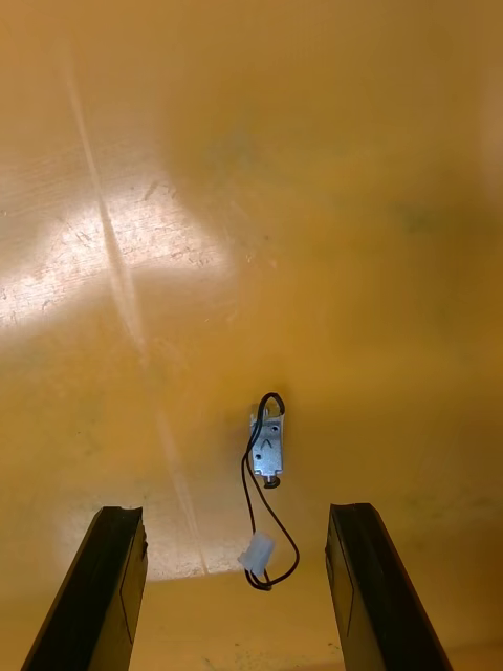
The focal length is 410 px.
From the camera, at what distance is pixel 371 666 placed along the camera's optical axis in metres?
0.07

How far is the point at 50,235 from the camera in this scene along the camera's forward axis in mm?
136

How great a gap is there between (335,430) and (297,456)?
1.7 centimetres

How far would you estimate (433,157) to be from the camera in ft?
0.41

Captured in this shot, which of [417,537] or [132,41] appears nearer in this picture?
[132,41]

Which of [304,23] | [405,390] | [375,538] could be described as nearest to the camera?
[375,538]

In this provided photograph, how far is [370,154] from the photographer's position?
4.95 inches

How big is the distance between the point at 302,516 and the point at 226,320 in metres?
0.08

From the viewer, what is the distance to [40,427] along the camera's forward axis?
0.495ft

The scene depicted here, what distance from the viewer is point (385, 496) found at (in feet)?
0.49

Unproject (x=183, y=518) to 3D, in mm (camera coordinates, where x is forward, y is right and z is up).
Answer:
(156, -22, -73)

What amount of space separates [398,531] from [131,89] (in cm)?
17.8

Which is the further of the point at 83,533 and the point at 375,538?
the point at 83,533

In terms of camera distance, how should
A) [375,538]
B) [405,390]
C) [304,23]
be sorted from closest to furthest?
[375,538]
[304,23]
[405,390]

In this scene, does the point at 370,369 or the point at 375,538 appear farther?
the point at 370,369

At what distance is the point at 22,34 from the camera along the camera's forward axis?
0.12m

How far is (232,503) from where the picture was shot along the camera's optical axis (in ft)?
0.50

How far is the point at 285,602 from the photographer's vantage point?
16.2 cm

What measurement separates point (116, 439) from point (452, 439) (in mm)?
120

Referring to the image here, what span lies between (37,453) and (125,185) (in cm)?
10.3

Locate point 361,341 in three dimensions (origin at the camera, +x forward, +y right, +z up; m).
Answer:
(0.138, 0.040, -0.005)

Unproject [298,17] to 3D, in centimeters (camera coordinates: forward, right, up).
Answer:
(11.9, 1.7, 9.0)

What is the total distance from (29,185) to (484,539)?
0.668 ft
